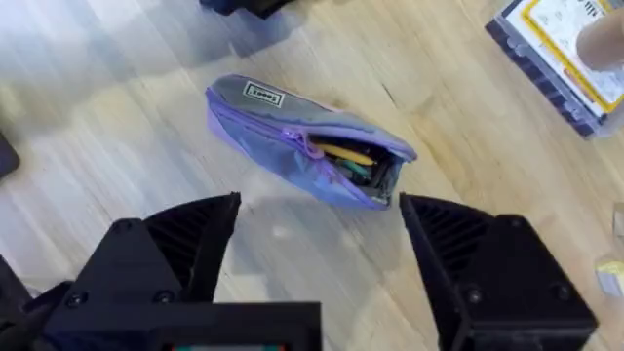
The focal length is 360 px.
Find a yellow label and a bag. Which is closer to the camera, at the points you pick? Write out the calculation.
Yellow label: at (565, 49), depth ≈ 41.4 cm
Bag: at (292, 136), depth ≈ 31.7 cm
Comparison: 31.7 < 41.4
Closer to the camera: bag
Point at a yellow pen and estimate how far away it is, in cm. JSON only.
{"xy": [343, 154], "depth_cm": 36.4}
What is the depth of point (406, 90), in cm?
42.9
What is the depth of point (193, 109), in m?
0.403
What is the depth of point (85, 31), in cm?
39.3
